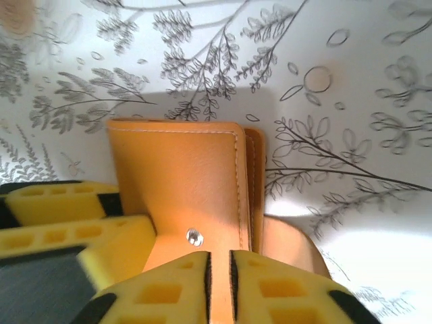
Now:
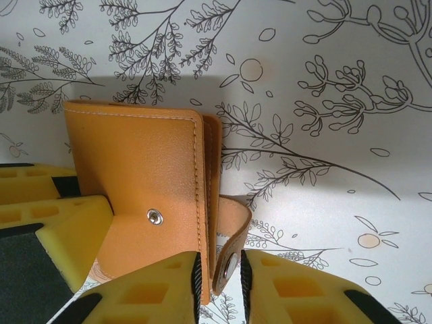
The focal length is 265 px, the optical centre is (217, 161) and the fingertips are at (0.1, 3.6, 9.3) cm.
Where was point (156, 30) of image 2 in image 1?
[209, 43]
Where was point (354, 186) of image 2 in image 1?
out of view
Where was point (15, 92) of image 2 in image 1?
[74, 114]
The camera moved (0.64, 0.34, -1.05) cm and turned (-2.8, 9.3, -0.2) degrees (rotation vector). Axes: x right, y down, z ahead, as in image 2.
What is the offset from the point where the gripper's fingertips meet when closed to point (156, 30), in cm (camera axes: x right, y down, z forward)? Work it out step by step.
In image 1: (209, 43)
Lens distortion: small
Without the rotation = (209, 43) rotated by (2.8, -9.3, 0.2) degrees = (165, 25)
Parallax in x = 165 - 156 = 9 px, too small to triangulate
Depth: about 11.0 cm
Right of the camera = (x - centre x) * depth / focal length = (156 - 217) * 11.0 / 265 = -2.5 cm
Down from the camera = (y - centre y) * depth / focal length = (30 - 161) * 11.0 / 265 = -5.4 cm
From the fingertips = (right, down, depth) - fingertips = (-2.5, -5.4, 11.0) - (0.1, 3.6, 9.3) = (-2.6, -9.0, 1.7) cm
Between the fingers? no
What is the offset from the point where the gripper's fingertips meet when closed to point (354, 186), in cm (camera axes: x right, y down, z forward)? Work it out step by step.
In image 1: out of view, so can't triangulate
Depth: about 10.9 cm
Right of the camera = (x - centre x) * depth / focal length = (354 - 217) * 10.9 / 265 = 5.6 cm
Down from the camera = (y - centre y) * depth / focal length = (186 - 161) * 10.9 / 265 = 1.0 cm
From the fingertips = (right, down, depth) - fingertips = (5.6, 1.0, 10.9) - (0.1, 3.6, 9.3) = (5.5, -2.6, 1.6) cm
Between the fingers? no
